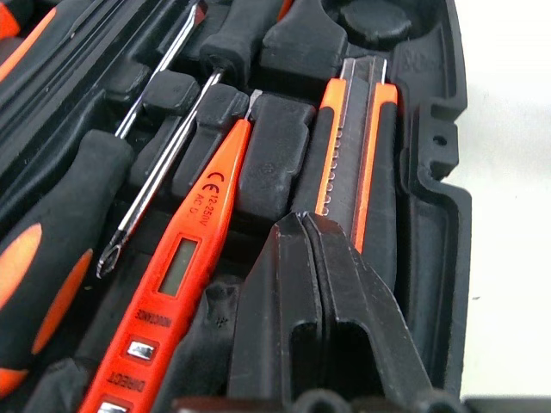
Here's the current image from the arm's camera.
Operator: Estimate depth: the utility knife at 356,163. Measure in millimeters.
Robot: Around 111 mm.
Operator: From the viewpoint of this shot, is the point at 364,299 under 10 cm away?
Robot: Yes.
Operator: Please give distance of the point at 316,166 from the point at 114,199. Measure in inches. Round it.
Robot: Around 3 in.
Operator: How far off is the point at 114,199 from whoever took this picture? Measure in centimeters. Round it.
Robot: Around 11 cm.
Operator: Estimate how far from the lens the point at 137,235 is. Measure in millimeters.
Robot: Around 104 mm.
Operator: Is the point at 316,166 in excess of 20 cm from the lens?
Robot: No.
